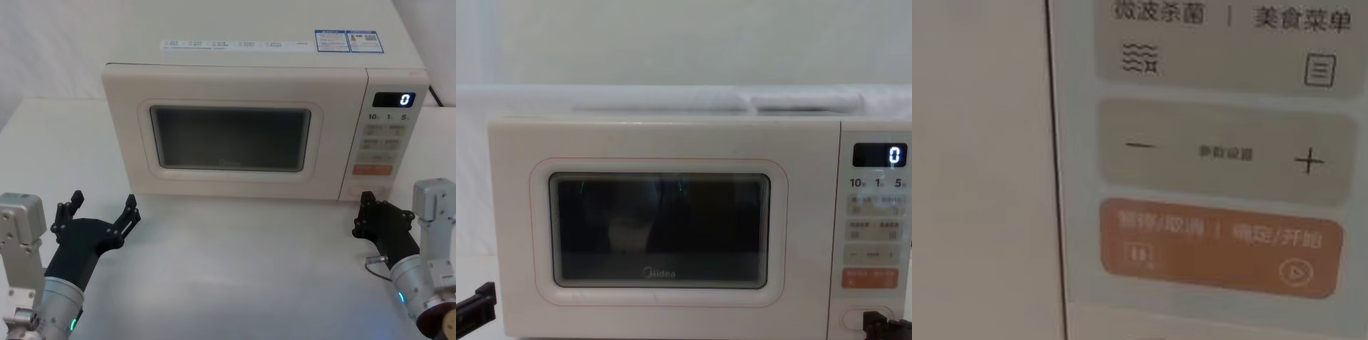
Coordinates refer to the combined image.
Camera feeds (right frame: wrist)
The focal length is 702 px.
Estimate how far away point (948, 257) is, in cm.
19.3
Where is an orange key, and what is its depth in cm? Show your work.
Position in the image: (1219, 248)
Edge pixels: (1098, 236), (1340, 261)
Span in the image = √((1340 − 1098)² + (261 − 236)²) = 243 px
Actual span ≈ 5.9 cm
Distance = focal length × actual span / span in the image = 702 × 5.9 / 243 = 17.0 cm
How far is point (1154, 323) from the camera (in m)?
0.186
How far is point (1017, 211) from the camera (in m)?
0.180
